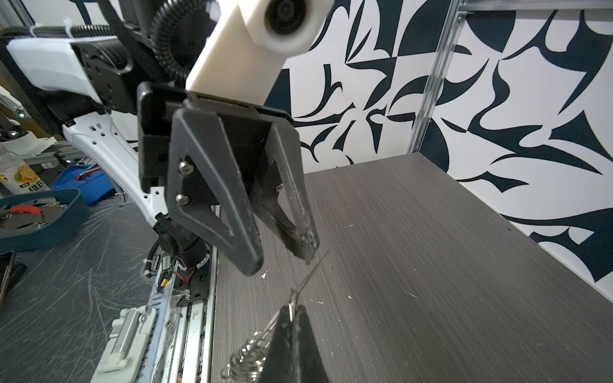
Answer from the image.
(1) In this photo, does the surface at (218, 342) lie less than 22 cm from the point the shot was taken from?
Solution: no
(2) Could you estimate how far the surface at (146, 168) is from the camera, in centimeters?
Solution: 13.2 cm.
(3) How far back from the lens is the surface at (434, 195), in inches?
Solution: The depth is 24.2 in.
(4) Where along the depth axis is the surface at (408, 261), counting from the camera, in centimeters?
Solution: It's roughly 46.3 cm from the lens.
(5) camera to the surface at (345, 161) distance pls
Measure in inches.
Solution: Approximately 32.3 in.
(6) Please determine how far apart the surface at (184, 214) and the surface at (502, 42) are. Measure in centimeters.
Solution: Estimated: 77.4 cm.
